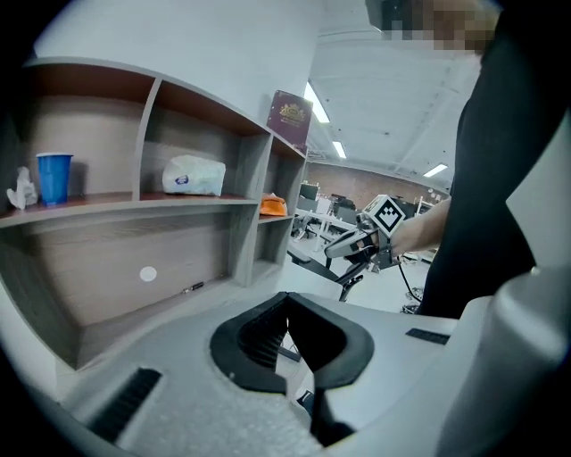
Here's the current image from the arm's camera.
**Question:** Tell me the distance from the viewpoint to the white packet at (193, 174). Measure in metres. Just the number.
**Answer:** 0.24

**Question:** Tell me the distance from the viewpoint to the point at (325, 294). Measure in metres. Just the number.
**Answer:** 0.55

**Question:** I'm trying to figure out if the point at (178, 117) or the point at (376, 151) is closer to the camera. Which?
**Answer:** point at (178, 117)

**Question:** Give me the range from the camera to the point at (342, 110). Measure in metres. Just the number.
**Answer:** 2.12

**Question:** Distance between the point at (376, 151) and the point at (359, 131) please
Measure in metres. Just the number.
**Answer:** 1.16

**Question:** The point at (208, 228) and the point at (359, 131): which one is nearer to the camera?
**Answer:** point at (208, 228)

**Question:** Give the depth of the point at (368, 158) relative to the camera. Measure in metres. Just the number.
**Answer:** 4.07

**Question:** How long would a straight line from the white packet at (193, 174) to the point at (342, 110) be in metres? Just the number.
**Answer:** 3.24

